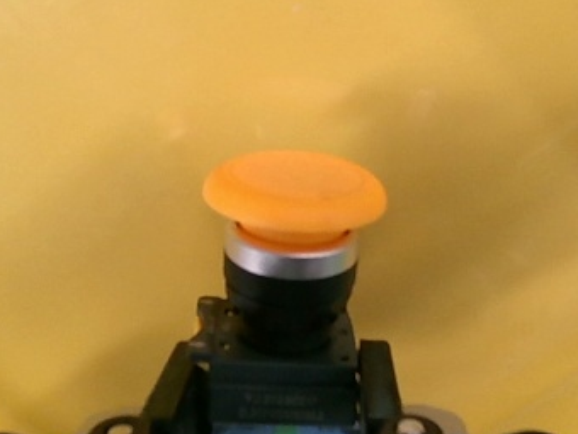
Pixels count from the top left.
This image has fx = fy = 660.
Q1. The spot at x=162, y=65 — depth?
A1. I'd estimate 0.176 m.

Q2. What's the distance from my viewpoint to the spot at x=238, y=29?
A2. It's 0.172 m away.

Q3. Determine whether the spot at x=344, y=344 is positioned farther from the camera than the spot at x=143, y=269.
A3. No

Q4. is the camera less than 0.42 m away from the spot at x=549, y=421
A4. Yes

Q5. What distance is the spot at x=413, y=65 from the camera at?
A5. Looks like 0.174 m.

